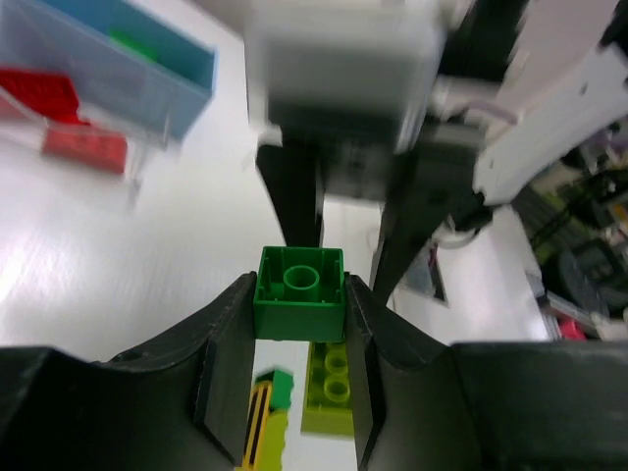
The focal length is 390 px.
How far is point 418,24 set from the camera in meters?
0.076

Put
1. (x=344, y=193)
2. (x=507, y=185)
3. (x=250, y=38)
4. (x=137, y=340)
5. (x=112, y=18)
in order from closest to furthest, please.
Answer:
(x=250, y=38)
(x=344, y=193)
(x=137, y=340)
(x=112, y=18)
(x=507, y=185)

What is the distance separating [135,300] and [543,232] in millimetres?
3604

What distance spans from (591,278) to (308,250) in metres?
1.784

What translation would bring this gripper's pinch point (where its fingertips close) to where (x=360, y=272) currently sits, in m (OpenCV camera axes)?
(0.064, 0.030, 0.364)

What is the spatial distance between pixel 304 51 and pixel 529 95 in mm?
766

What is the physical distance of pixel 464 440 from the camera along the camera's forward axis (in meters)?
0.036

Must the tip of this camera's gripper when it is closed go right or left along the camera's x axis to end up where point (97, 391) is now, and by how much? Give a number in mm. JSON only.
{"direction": "left", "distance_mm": 19}

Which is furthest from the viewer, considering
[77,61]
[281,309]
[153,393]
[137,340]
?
[77,61]

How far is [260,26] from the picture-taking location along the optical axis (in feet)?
0.258

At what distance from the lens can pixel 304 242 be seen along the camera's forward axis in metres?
0.181

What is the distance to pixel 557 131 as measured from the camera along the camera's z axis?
39.2 cm

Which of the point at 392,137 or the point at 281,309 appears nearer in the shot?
the point at 392,137

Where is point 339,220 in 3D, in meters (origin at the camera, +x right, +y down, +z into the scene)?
(0.030, -0.022, 0.537)

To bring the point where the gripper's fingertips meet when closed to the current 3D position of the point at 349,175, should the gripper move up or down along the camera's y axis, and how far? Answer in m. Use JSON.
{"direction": "up", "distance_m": 0.047}

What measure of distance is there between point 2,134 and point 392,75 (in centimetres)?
34.7

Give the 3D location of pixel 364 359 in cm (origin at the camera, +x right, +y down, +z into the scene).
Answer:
(1.0, 2.6, 7.9)

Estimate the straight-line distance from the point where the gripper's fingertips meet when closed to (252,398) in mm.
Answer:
191

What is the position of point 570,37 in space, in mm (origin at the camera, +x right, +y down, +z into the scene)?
(413, -323, 621)

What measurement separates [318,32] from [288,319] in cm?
9.0

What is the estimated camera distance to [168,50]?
398 mm

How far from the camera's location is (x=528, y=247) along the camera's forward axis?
40.97 inches

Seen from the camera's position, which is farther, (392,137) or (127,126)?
(127,126)

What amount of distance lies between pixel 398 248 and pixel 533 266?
0.972 metres

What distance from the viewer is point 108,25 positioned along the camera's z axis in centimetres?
37.0

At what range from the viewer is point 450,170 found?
5.33 inches

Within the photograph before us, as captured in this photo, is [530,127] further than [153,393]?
Yes
